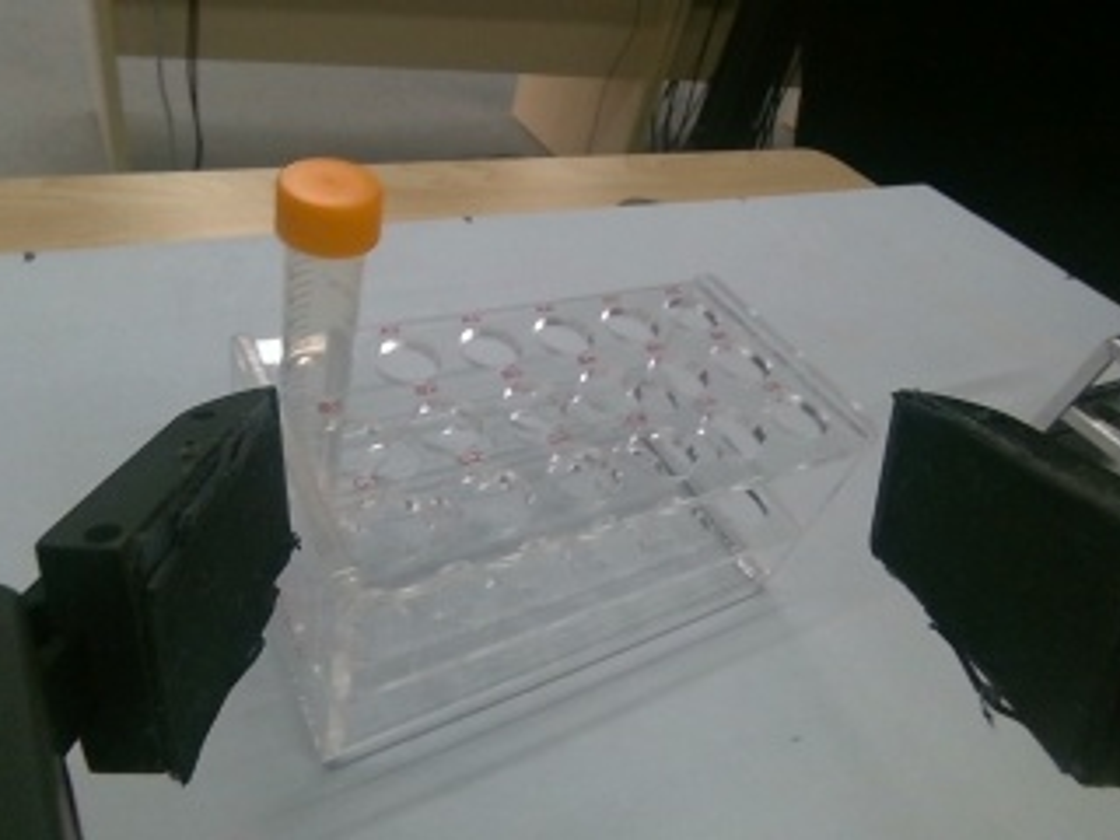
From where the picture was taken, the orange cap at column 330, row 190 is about 14.6cm away.
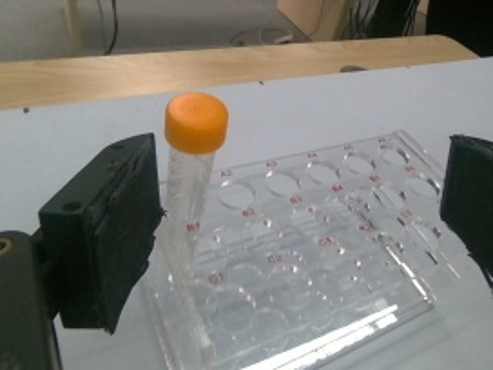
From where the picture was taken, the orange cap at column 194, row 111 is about 12.9cm away.
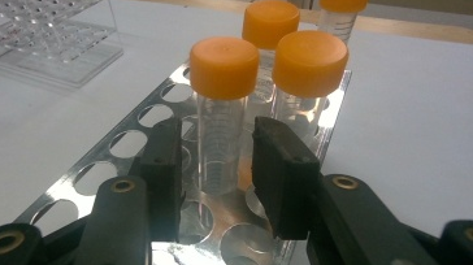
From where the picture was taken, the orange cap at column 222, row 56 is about 8.1cm away.
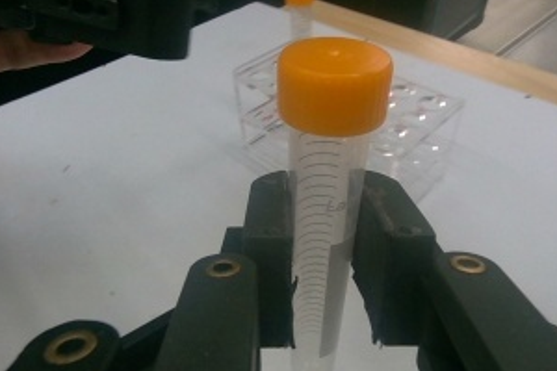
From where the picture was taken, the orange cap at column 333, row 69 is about 6.0cm away.
